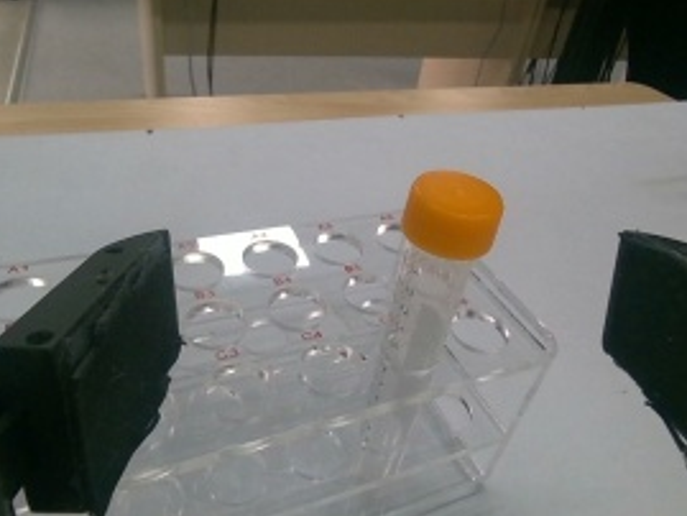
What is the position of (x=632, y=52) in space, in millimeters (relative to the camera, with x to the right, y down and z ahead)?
(749, -534, 1439)

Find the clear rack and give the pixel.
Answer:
(305,381)

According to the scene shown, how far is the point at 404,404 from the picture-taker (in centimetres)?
14.9

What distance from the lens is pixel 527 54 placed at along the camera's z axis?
1791 millimetres

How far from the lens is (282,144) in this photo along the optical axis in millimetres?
392

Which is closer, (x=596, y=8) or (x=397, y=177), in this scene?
(x=397, y=177)

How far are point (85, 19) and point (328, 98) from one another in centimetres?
269.6

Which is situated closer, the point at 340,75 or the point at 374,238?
the point at 374,238

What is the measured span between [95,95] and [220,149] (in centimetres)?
189.4

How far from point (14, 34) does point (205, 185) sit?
2637 millimetres

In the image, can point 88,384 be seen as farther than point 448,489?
No

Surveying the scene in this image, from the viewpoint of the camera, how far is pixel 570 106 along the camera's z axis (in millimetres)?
582

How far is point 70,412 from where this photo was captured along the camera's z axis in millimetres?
64

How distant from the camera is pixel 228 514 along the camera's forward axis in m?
0.155

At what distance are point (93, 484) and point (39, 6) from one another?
334.7cm

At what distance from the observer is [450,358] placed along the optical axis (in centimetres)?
15.4

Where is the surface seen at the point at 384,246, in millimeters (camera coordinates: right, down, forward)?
(14, -4, 191)

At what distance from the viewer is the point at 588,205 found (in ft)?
1.254
